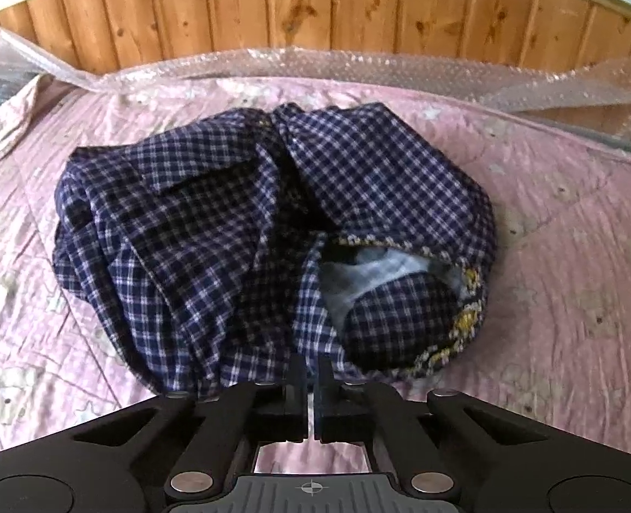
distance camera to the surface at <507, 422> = 7.4 centimeters.
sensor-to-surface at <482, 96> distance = 53.4 centimeters.
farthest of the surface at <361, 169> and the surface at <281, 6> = The surface at <281, 6>.
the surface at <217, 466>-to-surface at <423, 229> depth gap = 26.9 centimeters.
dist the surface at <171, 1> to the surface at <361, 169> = 42.2 centimeters.
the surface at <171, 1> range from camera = 49.3 centimeters.
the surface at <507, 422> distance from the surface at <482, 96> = 57.3 centimeters.
